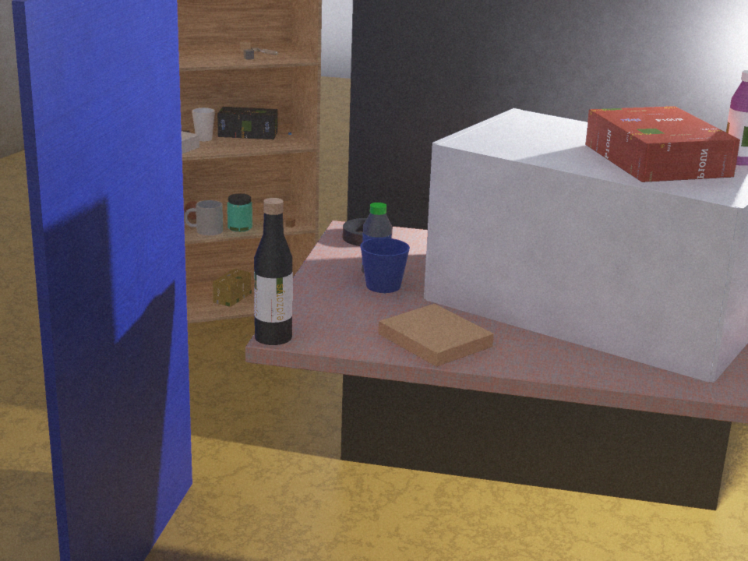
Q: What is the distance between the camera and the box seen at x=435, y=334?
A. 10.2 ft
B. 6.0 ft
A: B
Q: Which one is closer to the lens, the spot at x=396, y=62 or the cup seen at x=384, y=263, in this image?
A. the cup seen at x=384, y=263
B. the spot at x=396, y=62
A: A
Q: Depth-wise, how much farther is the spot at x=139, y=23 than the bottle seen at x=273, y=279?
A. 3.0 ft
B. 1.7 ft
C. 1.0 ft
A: C
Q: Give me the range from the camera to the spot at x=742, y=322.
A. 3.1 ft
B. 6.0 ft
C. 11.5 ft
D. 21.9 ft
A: B
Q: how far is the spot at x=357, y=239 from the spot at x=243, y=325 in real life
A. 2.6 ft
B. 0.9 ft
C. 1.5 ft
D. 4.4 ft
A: D
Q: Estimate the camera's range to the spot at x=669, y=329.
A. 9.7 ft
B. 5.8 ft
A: B
